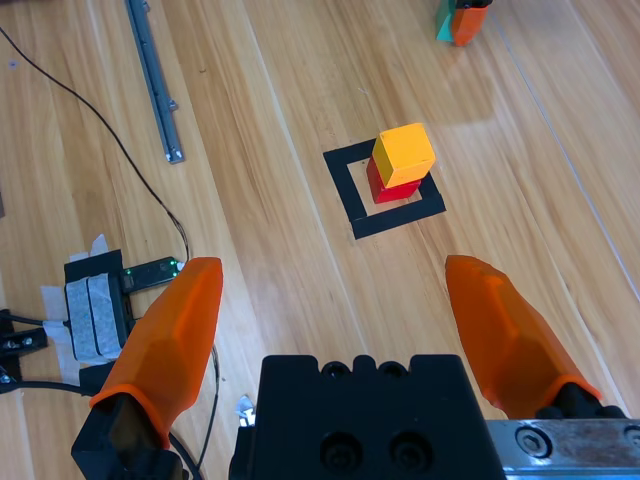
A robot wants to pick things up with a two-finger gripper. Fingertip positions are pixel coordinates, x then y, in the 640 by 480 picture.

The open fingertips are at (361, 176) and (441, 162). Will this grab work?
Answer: Yes

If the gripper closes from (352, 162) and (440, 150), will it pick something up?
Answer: Yes

